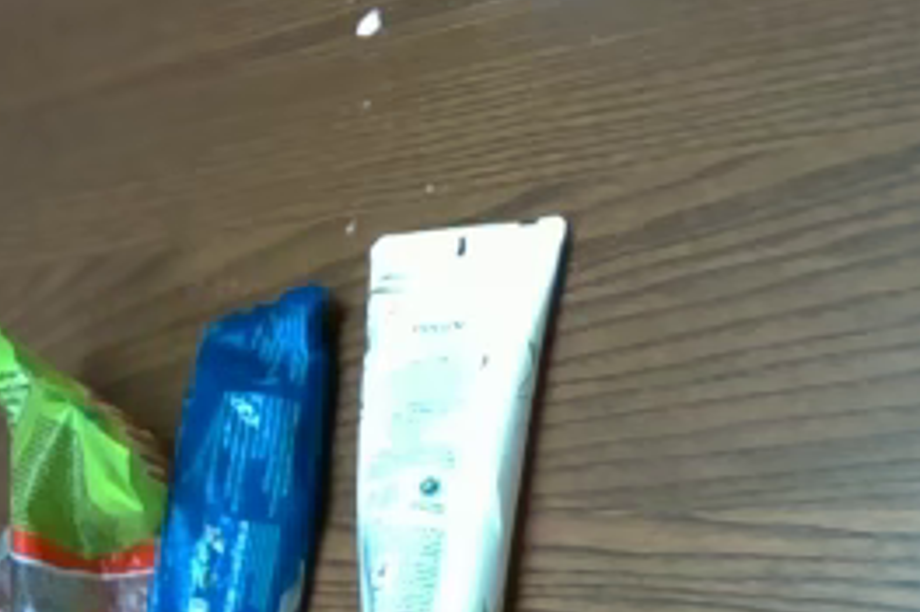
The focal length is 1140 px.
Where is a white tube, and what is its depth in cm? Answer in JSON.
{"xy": [460, 278], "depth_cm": 39.8}
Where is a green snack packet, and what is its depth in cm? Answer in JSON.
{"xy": [40, 603], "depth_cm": 39.4}
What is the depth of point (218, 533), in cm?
38.9
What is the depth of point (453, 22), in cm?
44.3
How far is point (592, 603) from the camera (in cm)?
36.4
